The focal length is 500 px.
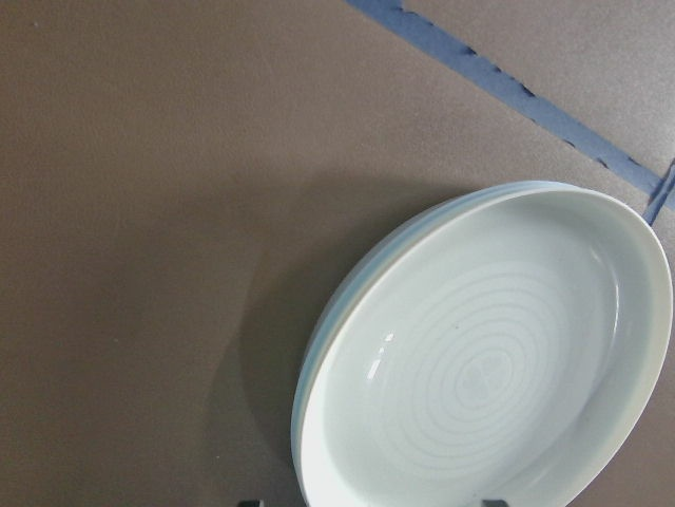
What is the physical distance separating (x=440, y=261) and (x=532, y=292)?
0.185ft

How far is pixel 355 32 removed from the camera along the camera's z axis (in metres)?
0.167

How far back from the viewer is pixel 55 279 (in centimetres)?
15.7

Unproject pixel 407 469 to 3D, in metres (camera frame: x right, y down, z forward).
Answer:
(0.033, 0.098, 0.235)

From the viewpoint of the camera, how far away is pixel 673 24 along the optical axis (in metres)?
0.215

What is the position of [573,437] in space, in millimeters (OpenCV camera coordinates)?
(124, 92, 261)

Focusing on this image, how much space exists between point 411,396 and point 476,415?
4.1 cm

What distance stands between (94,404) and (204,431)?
4.2 cm

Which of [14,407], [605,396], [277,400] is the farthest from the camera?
[605,396]

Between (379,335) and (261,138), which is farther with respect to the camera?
(379,335)

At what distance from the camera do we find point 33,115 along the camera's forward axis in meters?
0.141

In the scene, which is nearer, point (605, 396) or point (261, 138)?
point (261, 138)

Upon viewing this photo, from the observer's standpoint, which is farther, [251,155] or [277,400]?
[277,400]

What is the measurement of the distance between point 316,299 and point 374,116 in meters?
0.072

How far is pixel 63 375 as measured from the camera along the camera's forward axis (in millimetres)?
168

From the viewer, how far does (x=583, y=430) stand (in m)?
0.260

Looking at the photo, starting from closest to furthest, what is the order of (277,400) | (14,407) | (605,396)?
(14,407) → (277,400) → (605,396)

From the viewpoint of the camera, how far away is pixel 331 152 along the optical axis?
178 mm

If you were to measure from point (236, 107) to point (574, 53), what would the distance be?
0.140 m

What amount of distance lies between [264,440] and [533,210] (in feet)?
0.480

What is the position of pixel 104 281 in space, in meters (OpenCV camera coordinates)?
(-0.077, 0.006, 0.163)

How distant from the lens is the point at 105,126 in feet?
0.488

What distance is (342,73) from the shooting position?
0.557 feet
